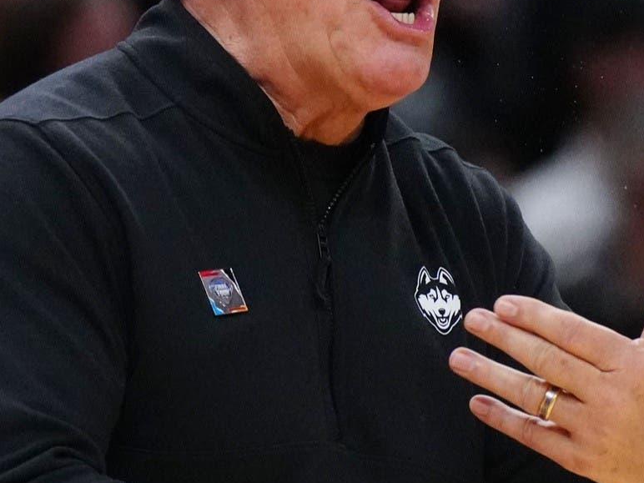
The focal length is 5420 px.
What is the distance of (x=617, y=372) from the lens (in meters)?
5.11

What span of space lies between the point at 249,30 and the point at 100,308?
25.0 inches

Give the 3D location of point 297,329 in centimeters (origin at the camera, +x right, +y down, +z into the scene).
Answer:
(-2, 9, 529)

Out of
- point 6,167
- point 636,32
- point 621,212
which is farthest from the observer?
point 636,32

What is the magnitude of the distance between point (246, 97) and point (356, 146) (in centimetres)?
24

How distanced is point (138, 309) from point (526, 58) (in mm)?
4796

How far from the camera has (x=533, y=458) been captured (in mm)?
5766

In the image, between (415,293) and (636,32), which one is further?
(636,32)

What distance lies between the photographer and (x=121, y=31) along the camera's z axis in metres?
13.4

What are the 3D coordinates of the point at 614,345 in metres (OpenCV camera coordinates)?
(0.28, 0.10, 5.11)

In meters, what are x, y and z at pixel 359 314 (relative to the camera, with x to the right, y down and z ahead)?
(0.04, 0.07, 5.44)

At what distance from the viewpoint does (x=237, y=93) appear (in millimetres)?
5464

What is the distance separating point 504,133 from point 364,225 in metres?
1.96

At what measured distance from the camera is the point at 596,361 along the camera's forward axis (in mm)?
5093

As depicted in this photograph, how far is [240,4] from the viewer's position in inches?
221

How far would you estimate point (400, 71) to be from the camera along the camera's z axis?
215 inches

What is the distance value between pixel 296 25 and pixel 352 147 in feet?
0.67

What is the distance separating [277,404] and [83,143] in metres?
0.31

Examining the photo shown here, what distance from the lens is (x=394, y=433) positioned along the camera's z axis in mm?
5388

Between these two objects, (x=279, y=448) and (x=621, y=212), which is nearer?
(x=279, y=448)

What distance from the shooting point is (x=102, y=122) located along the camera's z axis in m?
5.29

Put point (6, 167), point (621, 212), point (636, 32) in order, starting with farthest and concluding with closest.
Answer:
point (636, 32) → point (621, 212) → point (6, 167)
